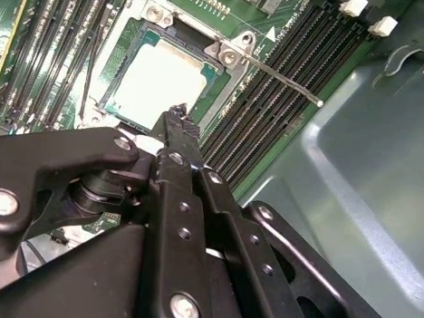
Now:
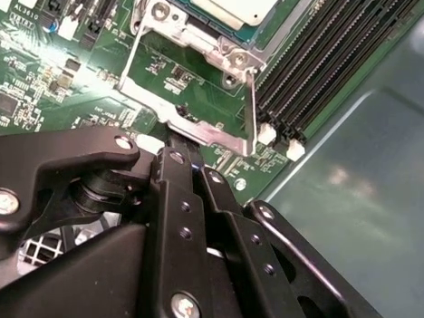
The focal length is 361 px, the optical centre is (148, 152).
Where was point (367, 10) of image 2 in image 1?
[264, 116]
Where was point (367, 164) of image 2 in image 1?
hidden
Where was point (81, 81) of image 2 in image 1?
hidden
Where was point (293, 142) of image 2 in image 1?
hidden
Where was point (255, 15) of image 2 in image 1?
hidden
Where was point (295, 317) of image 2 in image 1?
on the gripper
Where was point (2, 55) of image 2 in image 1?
out of view
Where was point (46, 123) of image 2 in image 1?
hidden
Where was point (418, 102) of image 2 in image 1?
[296, 197]
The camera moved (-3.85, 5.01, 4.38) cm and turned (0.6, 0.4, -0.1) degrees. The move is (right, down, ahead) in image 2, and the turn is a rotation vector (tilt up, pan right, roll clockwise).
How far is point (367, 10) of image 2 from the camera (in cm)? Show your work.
Same point in image 1: (264, 116)
Lens distortion: small
Without the rotation = (264, 116) rotated by (-0.6, -0.4, 0.1) degrees = (261, 120)
Disparity in y = 120 - 10 = 110 px
Pixels from centre = 120 - 152 = -32 px
Depth = (focal length · move down - pixels from centre · move ahead) / disparity = (361 · 5.01 - (-32) · 4.38) / 110 = (1808.61 - (-140.16)) / 110 = 1948.77 / 110 = 17.7 cm
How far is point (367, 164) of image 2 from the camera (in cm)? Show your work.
Same point in image 1: hidden, so can't triangulate
Depth ≈ 17.0 cm
